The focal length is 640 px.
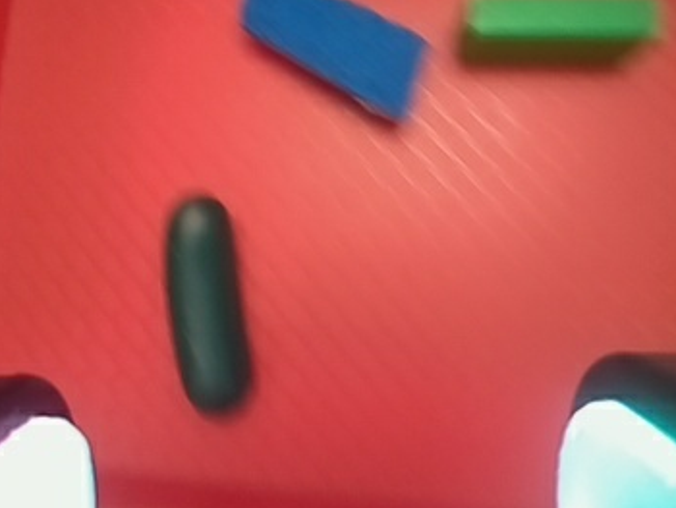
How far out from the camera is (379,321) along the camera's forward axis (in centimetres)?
23.1

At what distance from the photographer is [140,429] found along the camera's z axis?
0.235 metres

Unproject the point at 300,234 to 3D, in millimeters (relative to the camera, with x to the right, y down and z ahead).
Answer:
(-13, -7, 232)

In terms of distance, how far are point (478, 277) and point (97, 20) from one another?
174mm

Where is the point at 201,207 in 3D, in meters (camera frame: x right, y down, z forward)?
(-0.046, -0.015, 0.215)

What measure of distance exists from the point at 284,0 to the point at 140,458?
0.174 metres

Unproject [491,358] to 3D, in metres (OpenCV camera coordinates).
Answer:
(0.054, 0.037, 0.230)

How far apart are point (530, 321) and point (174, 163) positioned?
140 mm

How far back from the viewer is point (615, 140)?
228mm

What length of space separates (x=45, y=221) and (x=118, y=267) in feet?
0.114

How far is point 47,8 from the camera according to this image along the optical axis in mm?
235

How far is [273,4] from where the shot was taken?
0.719 ft

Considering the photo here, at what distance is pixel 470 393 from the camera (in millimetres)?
231

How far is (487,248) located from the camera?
0.230 meters

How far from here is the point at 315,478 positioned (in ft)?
0.761

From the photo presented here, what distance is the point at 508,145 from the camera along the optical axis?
22.9 cm

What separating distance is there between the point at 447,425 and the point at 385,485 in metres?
0.030

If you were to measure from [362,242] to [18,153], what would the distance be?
13.7cm
